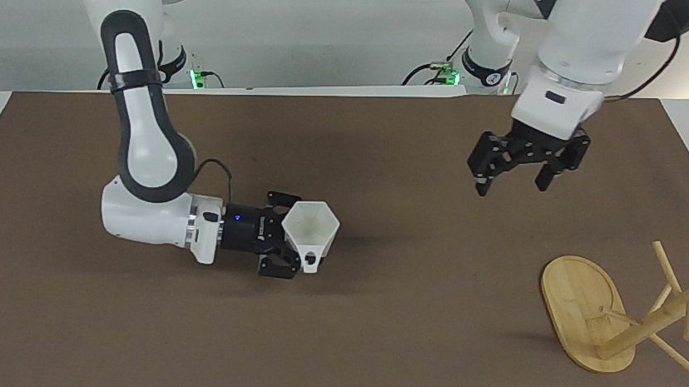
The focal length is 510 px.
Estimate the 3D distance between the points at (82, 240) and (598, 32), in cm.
91.8
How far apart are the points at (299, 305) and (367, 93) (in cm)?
57.7
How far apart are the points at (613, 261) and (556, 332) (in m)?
0.213
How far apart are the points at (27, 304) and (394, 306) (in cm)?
66.1
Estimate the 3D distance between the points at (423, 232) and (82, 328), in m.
0.655
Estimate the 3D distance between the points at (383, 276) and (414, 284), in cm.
6.0
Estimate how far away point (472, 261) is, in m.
0.988
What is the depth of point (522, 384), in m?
0.853
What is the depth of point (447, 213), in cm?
105.3
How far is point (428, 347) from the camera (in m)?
0.887
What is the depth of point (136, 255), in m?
0.983
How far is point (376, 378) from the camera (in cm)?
85.5
